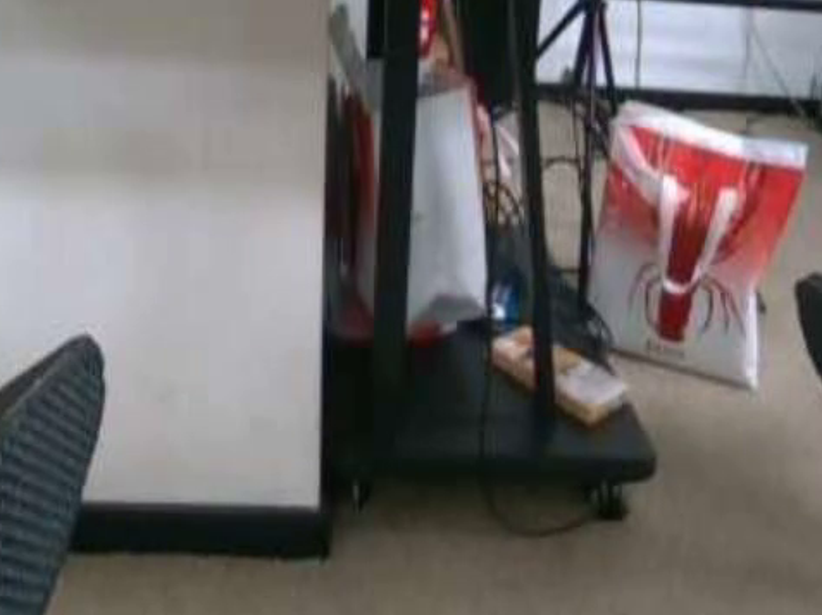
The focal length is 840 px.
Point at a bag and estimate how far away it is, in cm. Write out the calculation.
Location: (698, 197)
Edges: (599, 224), (767, 261)
Size in the image = √((767 − 599)² + (261 − 224)²) = 172 px
Real size ≈ 25.5 cm
Distance = focal length × real size ÷ size in the image = 840 × 25.5 ÷ 172 = 124.5 cm
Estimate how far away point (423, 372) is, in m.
1.146
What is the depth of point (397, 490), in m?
1.074
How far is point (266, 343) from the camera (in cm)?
88.7
